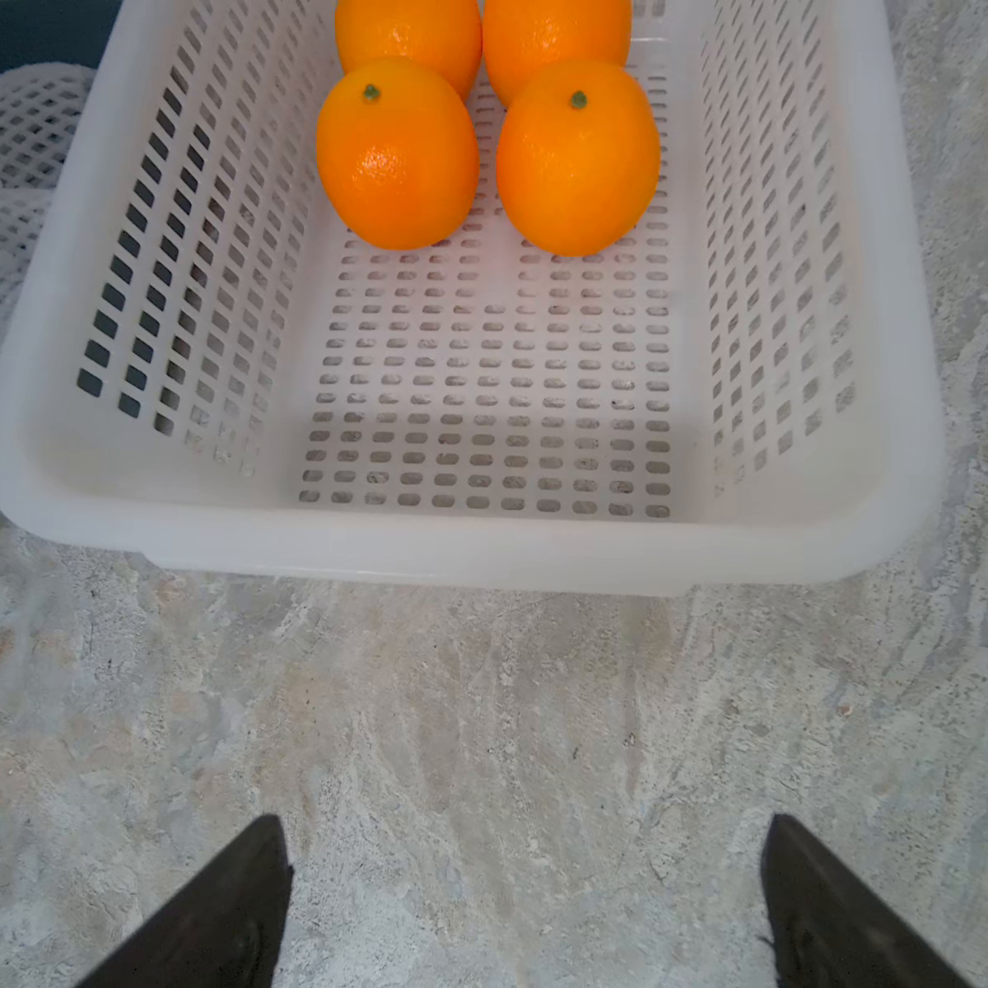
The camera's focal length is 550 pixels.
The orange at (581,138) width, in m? around 0.073m
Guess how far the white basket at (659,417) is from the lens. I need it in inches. around 10.1in
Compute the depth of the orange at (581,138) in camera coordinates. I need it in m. around 0.234m
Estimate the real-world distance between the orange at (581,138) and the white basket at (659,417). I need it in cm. around 11.5cm
